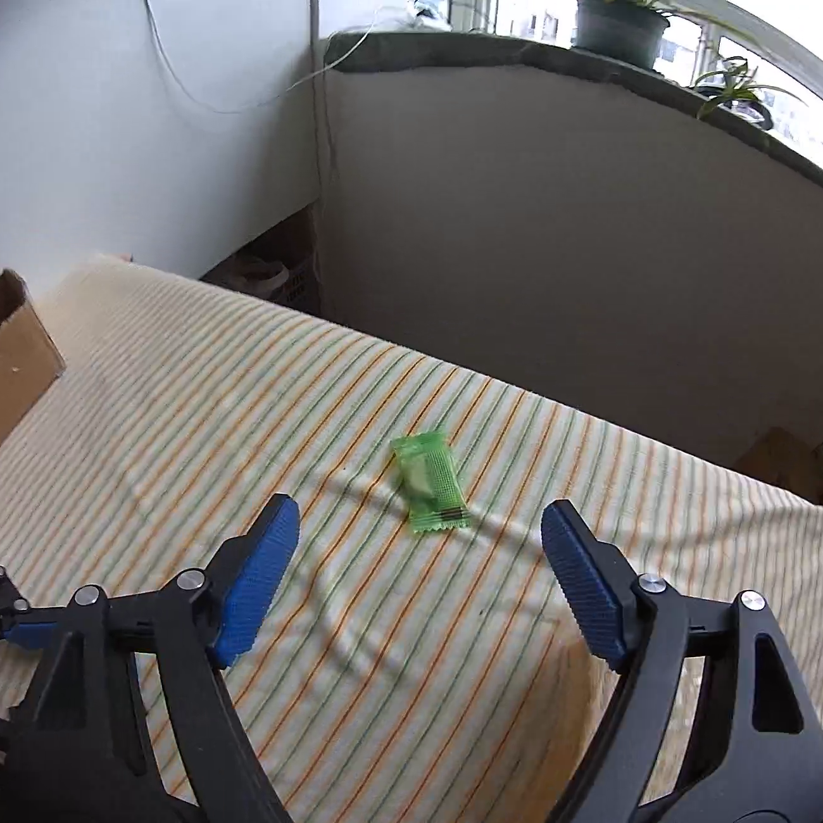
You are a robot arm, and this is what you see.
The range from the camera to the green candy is 0.161 metres.
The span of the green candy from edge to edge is 0.025 metres.
